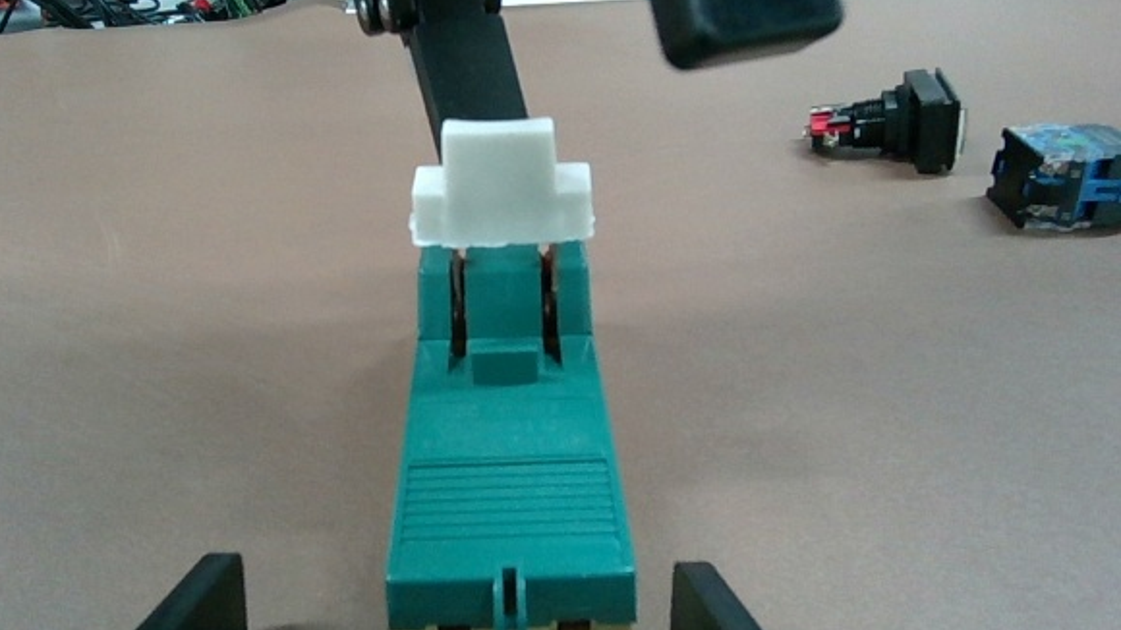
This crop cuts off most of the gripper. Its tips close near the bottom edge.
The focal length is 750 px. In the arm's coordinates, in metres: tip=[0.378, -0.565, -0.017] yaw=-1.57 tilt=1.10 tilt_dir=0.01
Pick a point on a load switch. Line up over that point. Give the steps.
Load switch: at (507, 486)
Spot straight below the gripper: (461, 600)
Error right in the picture ≈ 0.011 m
Error up in the picture ≈ -0.002 m
Picture right, in the arm's axes = (cos(yaw), sin(yaw)) = (cos(-1.57), sin(-1.57)) = (0.001, -1.000)
Picture up, in the arm's axes = (-sin(yaw), cos(yaw)) = (1.000, 0.001)
Move = error right × picture right + error up × picture up = 0.011 × (0.001, -1.000) + (-0.002) × (1.000, 0.001) = (-0.002, -0.011) m
Target = tip + move = (0.378, -0.565) + (-0.002, -0.011) = (0.376, -0.576) m
Distance to move = √((-0.002)² + (-0.011)²) = 0.011 m
Lined up already (within 0.02 m)? 0.011 < 0.02, so yes
